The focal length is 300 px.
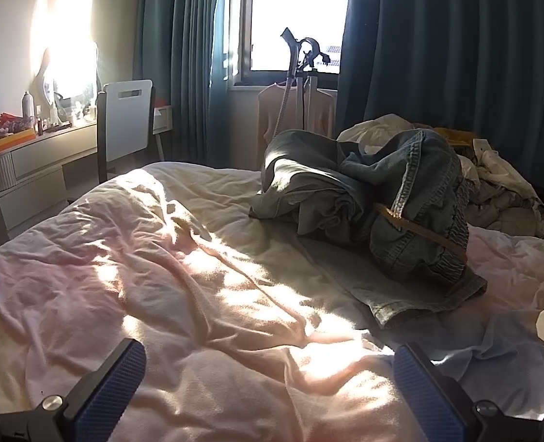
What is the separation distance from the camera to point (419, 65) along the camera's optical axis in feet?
3.830

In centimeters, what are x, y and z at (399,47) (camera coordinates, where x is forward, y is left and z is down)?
(117.0, -61.2, -86.3)

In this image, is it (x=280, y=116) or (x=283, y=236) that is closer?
(x=283, y=236)

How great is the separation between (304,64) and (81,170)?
1.141m

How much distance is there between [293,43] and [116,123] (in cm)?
83.8

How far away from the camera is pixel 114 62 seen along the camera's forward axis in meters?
1.511

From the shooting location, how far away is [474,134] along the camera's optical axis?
1.034 m

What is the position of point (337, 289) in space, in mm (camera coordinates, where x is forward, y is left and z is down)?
(348, -80, 82)

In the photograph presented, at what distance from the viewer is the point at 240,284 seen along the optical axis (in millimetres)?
358

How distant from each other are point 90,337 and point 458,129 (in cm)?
158.5

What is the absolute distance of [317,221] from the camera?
0.422m

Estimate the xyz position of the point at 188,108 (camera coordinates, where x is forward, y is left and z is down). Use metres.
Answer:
(1.651, 0.491, -0.685)

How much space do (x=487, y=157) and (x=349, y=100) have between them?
2.337 ft

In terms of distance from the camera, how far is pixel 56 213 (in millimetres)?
1050

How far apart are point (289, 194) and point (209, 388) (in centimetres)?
26.5

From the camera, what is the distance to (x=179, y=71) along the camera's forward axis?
63.00 inches

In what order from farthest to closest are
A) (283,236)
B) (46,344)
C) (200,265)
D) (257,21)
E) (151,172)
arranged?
(257,21), (151,172), (283,236), (200,265), (46,344)

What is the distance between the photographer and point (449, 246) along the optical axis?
1.058ft

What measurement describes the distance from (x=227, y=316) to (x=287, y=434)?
5.84 inches

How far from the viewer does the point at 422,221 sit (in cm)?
33.2

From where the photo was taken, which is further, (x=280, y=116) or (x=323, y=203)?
(x=280, y=116)

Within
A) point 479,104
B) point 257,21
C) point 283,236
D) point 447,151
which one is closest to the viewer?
point 447,151
